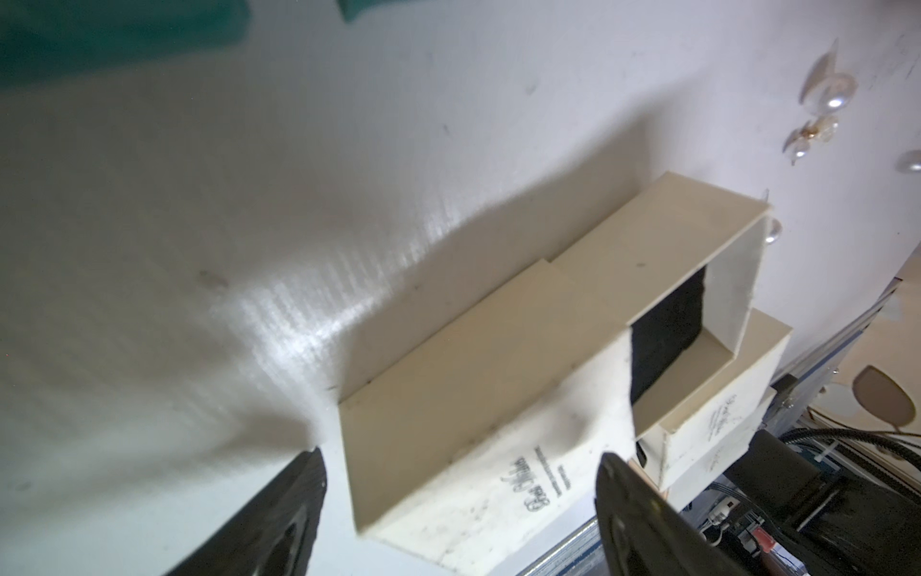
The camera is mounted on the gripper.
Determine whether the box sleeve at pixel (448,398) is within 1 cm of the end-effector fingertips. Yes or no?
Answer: no
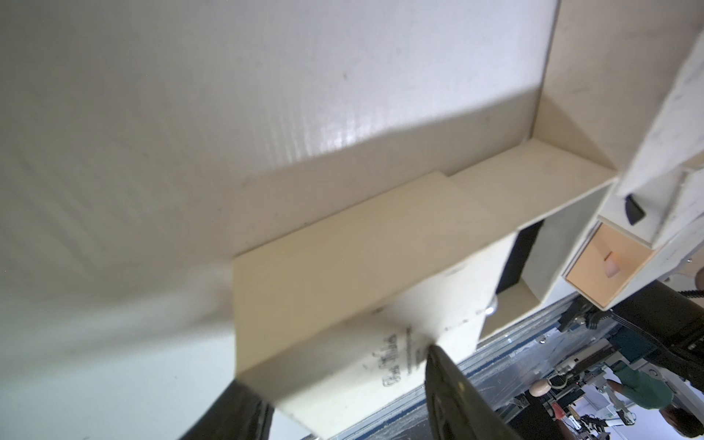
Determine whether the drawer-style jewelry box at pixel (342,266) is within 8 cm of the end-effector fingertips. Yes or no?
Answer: yes
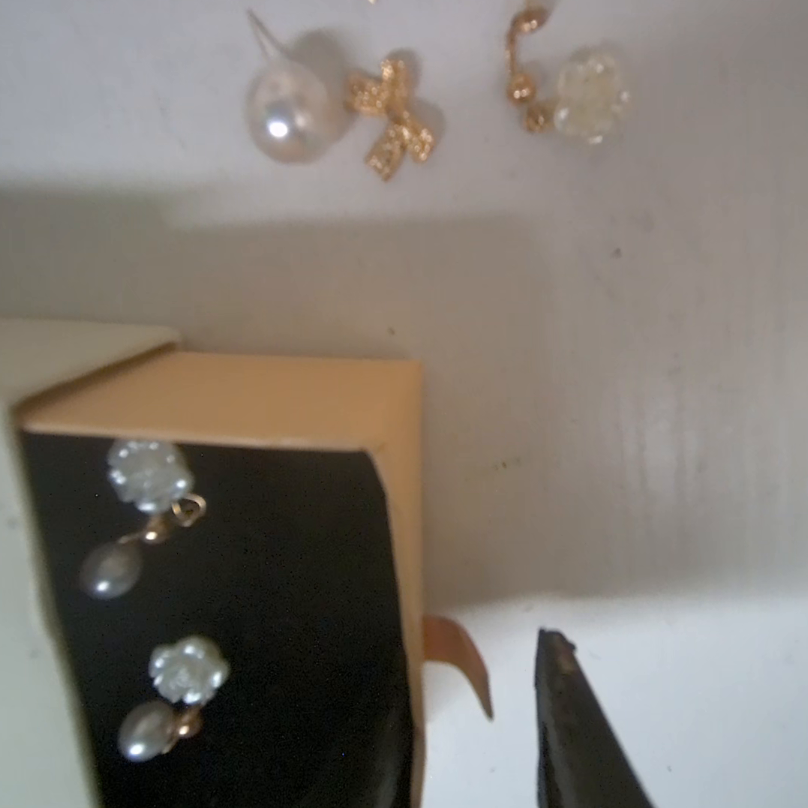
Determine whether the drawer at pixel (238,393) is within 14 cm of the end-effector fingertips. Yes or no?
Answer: yes
